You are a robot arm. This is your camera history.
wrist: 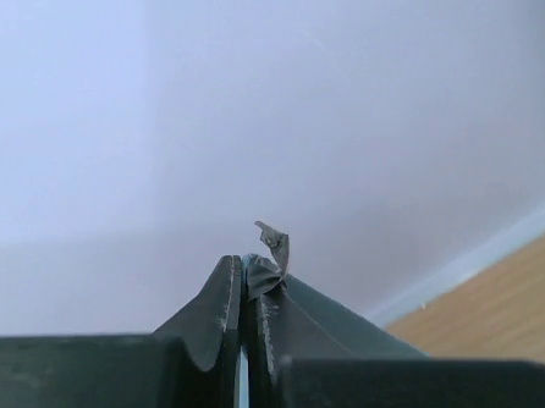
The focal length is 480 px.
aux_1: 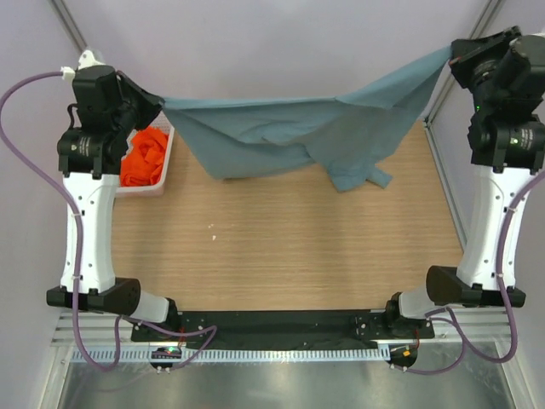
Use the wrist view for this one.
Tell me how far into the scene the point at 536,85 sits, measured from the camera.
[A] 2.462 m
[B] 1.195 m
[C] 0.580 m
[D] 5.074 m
[C] 0.580 m
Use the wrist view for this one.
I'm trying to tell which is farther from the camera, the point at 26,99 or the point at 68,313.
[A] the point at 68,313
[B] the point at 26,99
[A] the point at 68,313
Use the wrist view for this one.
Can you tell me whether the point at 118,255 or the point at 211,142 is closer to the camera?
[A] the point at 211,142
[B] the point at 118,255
[A] the point at 211,142
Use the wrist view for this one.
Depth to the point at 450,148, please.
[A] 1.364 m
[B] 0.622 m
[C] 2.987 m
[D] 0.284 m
[B] 0.622 m
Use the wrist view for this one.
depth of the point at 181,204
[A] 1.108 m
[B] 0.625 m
[B] 0.625 m
